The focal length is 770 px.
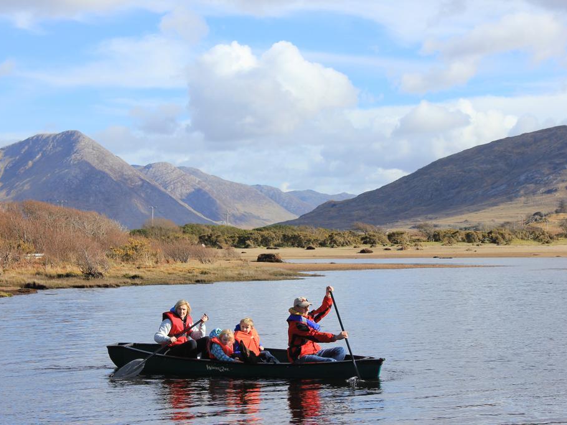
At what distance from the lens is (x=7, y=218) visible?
69.3 meters

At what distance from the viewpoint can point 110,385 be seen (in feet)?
68.3

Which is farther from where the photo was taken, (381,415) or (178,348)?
(178,348)

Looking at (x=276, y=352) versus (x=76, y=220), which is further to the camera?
(x=76, y=220)

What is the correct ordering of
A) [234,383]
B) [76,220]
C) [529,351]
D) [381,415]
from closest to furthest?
[381,415]
[234,383]
[529,351]
[76,220]

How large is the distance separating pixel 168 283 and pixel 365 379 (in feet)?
114

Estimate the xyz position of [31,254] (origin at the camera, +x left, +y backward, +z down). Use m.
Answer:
(19.74, -59.96, 3.27)

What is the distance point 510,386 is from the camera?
1993 centimetres

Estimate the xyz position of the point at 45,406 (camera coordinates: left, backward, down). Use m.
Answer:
(5.68, -18.25, 4.63)

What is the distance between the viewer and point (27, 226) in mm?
63940

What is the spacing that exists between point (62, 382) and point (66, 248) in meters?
40.5

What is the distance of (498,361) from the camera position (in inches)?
919

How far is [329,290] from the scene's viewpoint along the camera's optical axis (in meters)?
20.9

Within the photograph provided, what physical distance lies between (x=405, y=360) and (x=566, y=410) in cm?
712

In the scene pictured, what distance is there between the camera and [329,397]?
19.0 meters

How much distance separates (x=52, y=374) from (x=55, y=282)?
30143 mm

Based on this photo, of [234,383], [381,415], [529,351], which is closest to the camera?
[381,415]

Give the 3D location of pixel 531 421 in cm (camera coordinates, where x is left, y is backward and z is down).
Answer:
(-520, -1620, 439)

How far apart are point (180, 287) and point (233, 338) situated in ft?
103

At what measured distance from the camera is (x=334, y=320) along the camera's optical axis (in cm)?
3353

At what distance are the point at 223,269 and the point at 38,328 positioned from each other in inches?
1212

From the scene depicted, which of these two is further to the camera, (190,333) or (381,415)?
(190,333)

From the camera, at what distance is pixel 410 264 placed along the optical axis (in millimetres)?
74337
